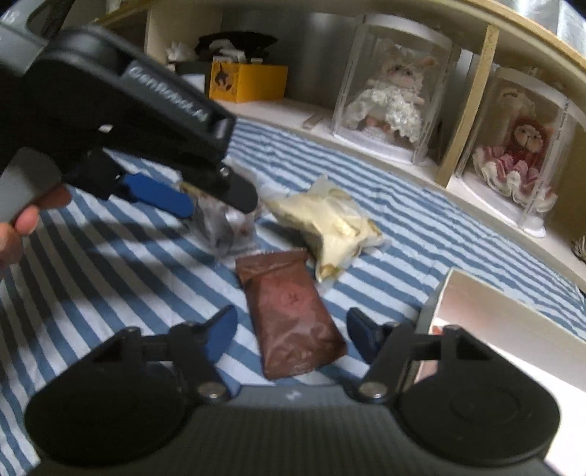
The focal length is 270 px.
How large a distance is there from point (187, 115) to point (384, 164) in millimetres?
337

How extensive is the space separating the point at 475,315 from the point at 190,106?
0.730 feet

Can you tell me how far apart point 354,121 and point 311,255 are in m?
0.274

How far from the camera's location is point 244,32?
495 mm

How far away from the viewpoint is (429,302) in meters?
0.176

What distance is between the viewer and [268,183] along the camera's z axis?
27.7 cm

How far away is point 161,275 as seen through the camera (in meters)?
0.182

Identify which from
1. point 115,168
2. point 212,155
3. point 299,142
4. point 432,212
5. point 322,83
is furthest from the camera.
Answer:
point 322,83

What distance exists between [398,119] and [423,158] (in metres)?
0.078

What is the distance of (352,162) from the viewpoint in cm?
34.4

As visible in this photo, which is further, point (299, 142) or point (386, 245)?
point (299, 142)

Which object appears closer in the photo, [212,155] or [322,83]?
[212,155]

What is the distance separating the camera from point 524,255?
272mm

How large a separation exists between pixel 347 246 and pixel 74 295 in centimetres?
21.1

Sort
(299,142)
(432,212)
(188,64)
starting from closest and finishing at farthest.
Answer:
(432,212)
(299,142)
(188,64)

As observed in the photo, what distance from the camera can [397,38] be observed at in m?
0.291

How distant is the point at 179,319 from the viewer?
16.3 cm

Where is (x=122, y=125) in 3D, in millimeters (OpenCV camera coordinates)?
(-58, -42, 72)

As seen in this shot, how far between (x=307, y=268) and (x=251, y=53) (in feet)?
1.832

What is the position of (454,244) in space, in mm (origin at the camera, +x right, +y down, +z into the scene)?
(174, -5, 256)

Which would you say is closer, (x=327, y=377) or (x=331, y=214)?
(x=327, y=377)

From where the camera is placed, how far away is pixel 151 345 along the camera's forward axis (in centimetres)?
7.6

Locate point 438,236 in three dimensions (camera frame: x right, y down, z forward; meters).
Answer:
(0.155, -0.013, 0.260)
